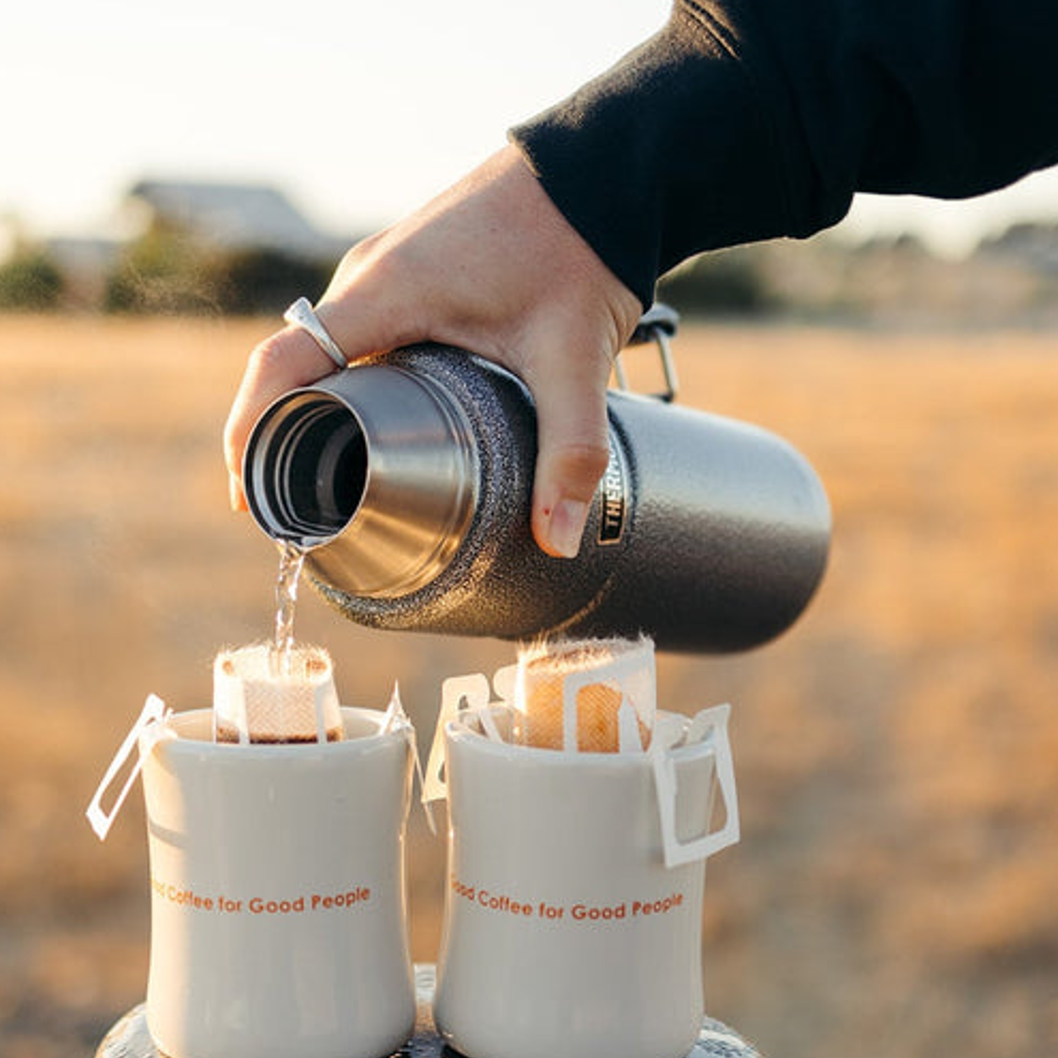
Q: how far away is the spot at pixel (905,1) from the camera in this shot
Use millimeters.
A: It's roughly 930 millimeters from the lens.
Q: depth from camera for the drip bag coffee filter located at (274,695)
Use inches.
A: 34.6 inches.
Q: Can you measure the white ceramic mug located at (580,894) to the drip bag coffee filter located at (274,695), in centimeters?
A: Straight line: 11.9 centimeters.
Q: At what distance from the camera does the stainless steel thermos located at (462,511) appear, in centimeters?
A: About 92.5 centimeters from the camera.
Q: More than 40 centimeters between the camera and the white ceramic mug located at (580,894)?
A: yes
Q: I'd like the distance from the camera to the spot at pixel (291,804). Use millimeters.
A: It's roughly 867 millimeters from the lens.
